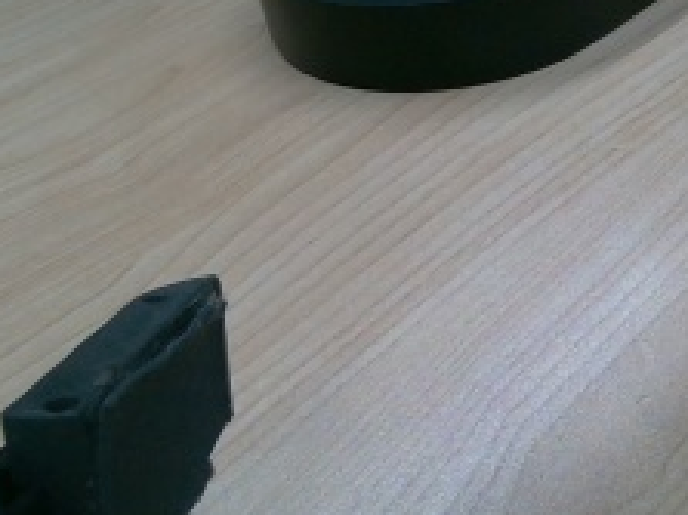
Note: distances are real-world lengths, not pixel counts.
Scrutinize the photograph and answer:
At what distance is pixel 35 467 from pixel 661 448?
0.110 m

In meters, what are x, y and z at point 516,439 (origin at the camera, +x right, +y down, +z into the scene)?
(0.036, 0.037, 0.133)

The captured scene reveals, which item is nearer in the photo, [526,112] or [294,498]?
[294,498]

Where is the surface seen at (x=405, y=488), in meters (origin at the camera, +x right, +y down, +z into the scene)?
(0.013, 0.046, 0.132)

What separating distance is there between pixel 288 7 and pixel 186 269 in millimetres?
102

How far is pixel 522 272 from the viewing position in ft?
0.536

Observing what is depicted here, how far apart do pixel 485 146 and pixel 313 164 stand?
0.054 m

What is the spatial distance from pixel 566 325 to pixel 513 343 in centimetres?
1.3

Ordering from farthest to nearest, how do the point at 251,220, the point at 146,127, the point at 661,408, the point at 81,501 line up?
the point at 146,127
the point at 251,220
the point at 661,408
the point at 81,501

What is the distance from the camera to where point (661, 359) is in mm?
137

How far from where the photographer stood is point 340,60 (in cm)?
23.2

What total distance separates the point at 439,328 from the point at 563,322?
29mm

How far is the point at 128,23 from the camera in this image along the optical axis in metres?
0.314

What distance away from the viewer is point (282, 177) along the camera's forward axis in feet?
0.692

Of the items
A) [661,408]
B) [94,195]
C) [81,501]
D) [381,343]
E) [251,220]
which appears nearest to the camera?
[81,501]

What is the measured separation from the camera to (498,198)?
18.4 cm

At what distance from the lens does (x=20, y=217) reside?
0.225 metres

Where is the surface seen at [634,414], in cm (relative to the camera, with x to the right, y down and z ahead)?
(5.9, 3.2, 13.0)

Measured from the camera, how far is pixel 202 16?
304 mm

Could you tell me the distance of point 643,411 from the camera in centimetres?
13.0

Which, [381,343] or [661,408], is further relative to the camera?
[381,343]

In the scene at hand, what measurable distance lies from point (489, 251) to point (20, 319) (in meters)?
0.128

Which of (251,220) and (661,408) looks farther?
(251,220)
